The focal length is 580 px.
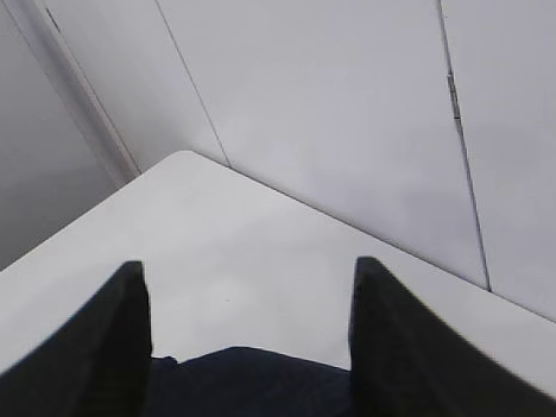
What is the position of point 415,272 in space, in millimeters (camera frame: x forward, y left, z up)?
(539, -124, -58)

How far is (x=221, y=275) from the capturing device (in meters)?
0.63

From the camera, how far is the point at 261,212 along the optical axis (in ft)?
2.26

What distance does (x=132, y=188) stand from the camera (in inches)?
33.32

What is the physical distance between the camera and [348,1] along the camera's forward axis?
389 millimetres

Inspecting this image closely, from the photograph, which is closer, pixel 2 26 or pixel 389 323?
pixel 389 323

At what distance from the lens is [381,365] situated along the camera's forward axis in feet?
0.33

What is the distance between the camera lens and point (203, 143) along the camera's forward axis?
0.79m

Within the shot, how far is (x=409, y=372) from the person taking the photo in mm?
86

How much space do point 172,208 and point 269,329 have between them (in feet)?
0.91

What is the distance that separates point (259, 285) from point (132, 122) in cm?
48.6

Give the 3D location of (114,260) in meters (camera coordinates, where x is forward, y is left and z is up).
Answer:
(0.720, 0.203, -0.065)

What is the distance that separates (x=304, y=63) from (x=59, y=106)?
0.66 meters

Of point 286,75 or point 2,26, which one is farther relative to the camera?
point 2,26

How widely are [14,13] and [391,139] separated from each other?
0.71 metres

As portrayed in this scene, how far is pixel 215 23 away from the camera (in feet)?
1.78

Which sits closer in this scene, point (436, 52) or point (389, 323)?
point (389, 323)

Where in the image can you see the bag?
(248, 412)
